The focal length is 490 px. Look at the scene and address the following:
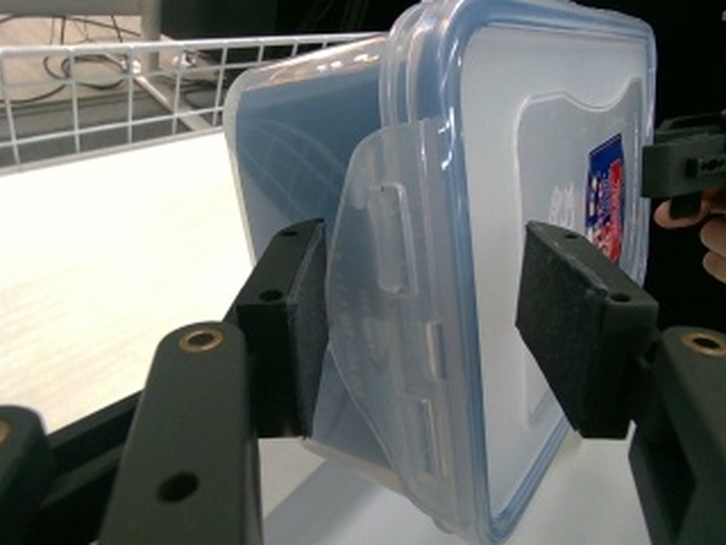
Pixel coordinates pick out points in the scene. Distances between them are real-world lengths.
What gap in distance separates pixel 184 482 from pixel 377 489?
1.172ft

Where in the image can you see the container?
(479, 171)

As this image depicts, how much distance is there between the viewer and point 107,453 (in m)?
0.070

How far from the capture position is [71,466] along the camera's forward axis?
6.9 centimetres

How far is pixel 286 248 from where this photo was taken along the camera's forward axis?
101mm

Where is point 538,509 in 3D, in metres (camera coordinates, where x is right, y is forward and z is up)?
(0.150, 0.408, -0.202)

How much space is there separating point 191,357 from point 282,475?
0.308 meters

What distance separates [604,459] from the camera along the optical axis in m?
0.470

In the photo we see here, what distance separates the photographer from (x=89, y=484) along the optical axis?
65mm

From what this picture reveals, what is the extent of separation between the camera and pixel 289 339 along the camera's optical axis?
0.267 feet

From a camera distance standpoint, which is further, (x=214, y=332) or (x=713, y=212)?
(x=713, y=212)

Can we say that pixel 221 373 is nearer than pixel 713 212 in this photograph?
Yes

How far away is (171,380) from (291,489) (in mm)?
310

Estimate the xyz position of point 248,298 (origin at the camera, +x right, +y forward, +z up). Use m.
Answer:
(-0.019, 0.083, -0.004)

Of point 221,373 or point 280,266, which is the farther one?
point 280,266

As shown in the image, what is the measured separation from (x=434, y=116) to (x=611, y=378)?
2.29 inches

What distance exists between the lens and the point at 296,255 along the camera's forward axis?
98 mm

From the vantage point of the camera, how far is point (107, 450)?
0.234ft
